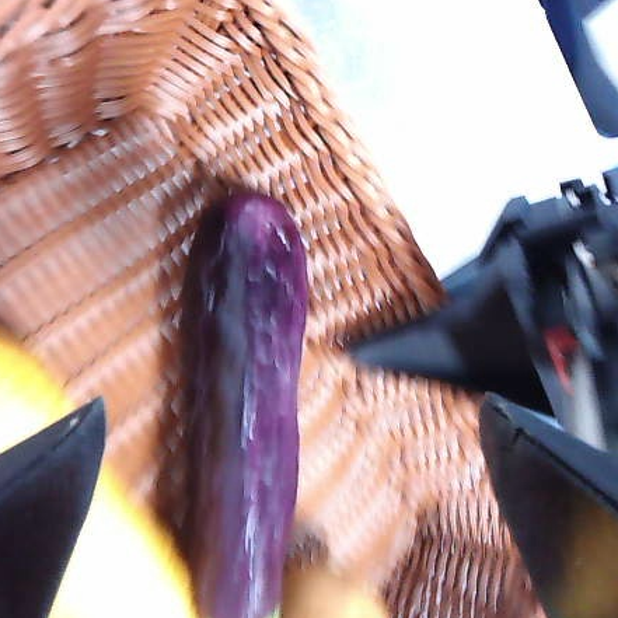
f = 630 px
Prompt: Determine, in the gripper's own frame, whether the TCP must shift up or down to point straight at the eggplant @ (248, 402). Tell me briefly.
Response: It's down.

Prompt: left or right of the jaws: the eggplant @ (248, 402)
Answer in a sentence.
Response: To reach the eggplant @ (248, 402), the hand has to go left.

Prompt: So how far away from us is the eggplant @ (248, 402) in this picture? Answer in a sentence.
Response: In this image, the depth of the eggplant @ (248, 402) is roughly 22 cm.

